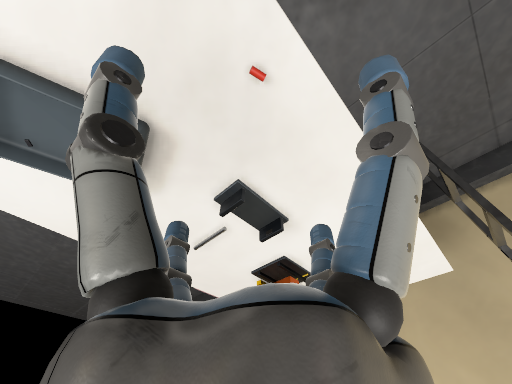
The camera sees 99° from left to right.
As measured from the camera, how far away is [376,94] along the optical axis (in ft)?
0.244

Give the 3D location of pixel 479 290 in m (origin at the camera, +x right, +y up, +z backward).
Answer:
(1.025, -0.452, -0.996)

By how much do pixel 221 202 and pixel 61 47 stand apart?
11.92 inches

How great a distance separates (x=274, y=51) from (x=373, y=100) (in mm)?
239

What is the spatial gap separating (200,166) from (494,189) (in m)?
1.582

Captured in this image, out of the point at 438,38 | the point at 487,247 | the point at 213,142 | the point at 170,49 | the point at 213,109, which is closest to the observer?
the point at 170,49

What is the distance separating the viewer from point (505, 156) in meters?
1.126

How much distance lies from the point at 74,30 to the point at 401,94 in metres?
0.350

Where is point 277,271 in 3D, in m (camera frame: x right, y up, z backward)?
(0.059, -0.220, -0.600)

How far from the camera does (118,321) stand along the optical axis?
0.113 feet

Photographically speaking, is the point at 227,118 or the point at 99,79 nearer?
the point at 99,79

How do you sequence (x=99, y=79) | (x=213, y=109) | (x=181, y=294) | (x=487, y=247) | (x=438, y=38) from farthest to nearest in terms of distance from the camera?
(x=487, y=247)
(x=438, y=38)
(x=213, y=109)
(x=181, y=294)
(x=99, y=79)

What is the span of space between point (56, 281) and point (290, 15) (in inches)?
115.44

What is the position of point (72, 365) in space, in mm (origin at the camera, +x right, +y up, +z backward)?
(-26, -25, -31)

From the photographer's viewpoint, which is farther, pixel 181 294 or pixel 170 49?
pixel 170 49

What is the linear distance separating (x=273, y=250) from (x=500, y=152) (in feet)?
4.704

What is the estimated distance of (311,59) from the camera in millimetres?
271

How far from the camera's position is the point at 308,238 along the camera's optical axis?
1.688ft

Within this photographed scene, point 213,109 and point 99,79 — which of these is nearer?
point 99,79

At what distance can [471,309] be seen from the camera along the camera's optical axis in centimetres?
98.1

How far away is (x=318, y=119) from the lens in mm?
322

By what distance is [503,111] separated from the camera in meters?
1.043

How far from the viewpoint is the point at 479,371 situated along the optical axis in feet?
2.865
